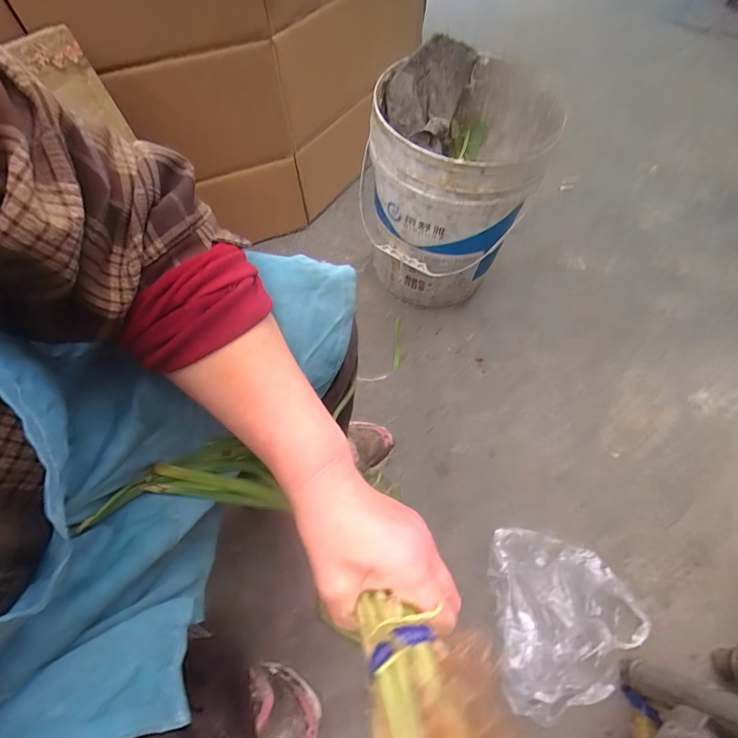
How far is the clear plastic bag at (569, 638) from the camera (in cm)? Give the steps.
Opposite edges: (550, 535), (550, 727)
Physical size ≈ 29.0 cm
Size in the image = 727 - 535 = 192 px
Focal length ≈ 400 px
Depth = focal length * physical size / size in the image = 400 * 29.0 / 192 = 60.4 cm
